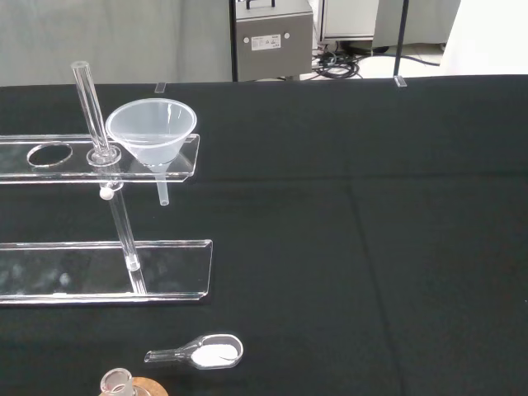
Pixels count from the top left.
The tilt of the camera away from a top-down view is 50 deg.
